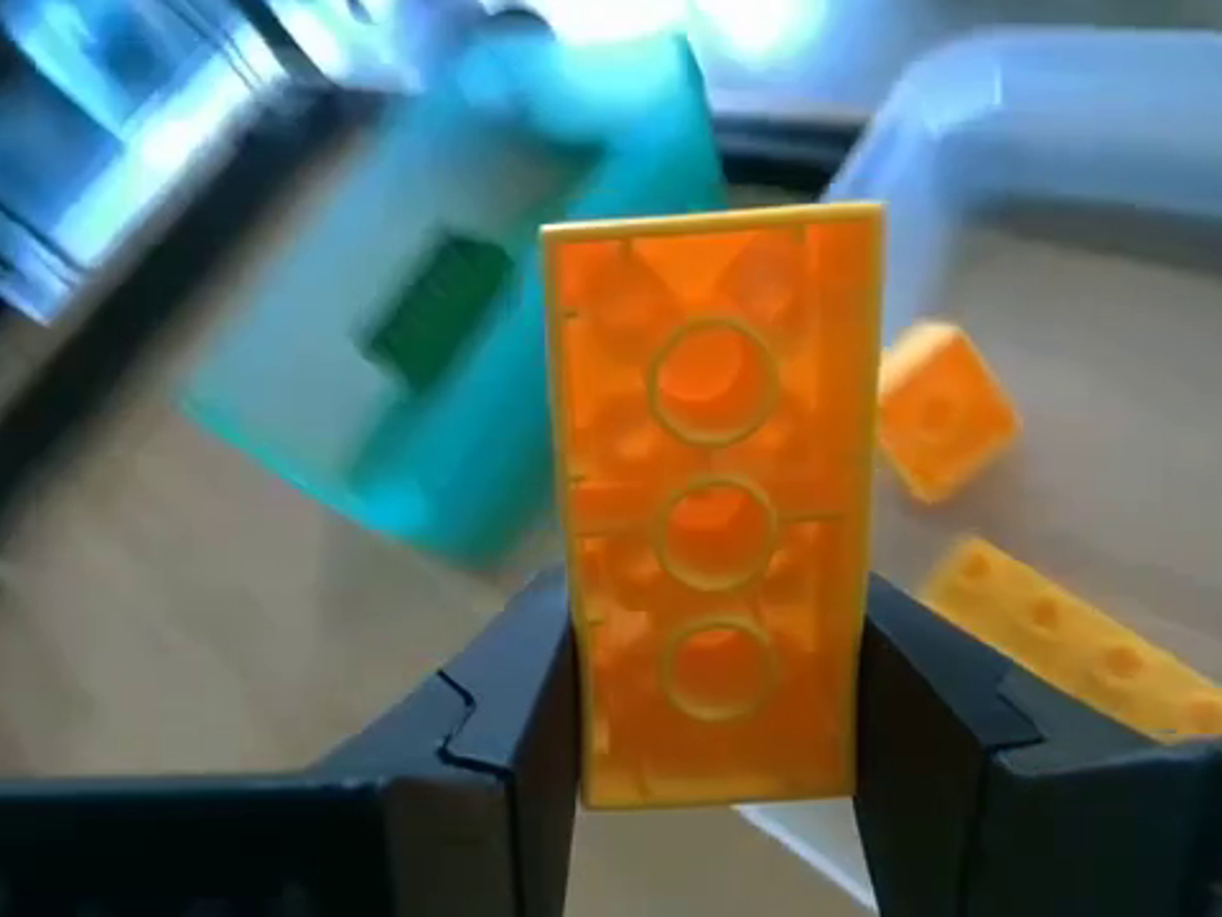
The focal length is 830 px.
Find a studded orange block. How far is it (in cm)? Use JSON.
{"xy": [711, 306], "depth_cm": 7.7}
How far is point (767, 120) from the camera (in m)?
0.318
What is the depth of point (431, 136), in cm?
35.6
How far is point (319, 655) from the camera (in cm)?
29.1
